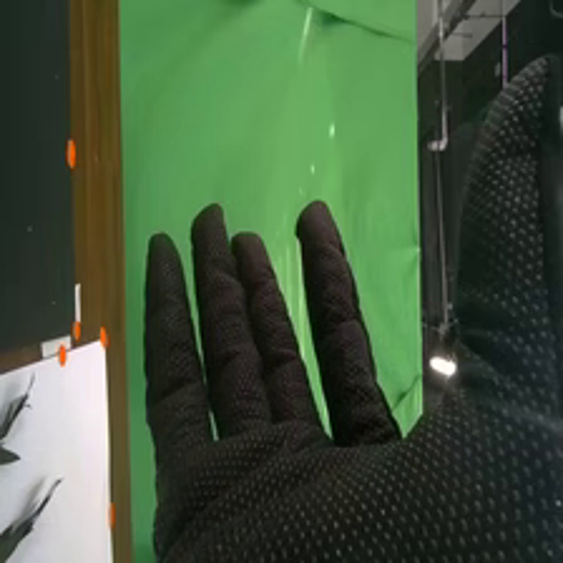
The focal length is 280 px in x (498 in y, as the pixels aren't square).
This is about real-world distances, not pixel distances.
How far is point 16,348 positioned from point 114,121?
0.25 meters

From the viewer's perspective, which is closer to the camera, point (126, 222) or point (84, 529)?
point (84, 529)

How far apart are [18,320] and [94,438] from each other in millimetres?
143

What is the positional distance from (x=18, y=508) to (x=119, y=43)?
0.38 meters

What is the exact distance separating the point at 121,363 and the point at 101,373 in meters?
0.06

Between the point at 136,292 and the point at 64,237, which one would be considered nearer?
the point at 64,237

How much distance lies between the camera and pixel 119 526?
409mm

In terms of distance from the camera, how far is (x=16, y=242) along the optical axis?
24.2 cm

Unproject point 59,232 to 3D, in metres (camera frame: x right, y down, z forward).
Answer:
(-0.237, -0.028, 0.296)

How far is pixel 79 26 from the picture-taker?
0.34 m

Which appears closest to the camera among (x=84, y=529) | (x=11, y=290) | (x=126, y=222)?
(x=11, y=290)

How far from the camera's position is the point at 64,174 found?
0.31m

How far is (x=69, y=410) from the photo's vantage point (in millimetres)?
304

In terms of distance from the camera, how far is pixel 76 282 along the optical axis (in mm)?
324

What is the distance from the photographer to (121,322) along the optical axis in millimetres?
432

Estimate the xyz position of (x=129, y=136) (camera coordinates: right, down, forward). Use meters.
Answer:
(-0.255, -0.132, 0.465)

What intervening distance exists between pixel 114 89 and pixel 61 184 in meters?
0.16

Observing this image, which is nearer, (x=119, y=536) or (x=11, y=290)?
(x=11, y=290)

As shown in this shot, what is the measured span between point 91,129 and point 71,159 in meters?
0.05

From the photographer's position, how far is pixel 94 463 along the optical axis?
34.9 cm

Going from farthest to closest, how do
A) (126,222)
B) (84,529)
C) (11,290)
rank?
(126,222) → (84,529) → (11,290)

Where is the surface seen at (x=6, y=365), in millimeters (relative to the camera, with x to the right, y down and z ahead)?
(-225, 39, 228)

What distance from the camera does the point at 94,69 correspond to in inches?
14.58
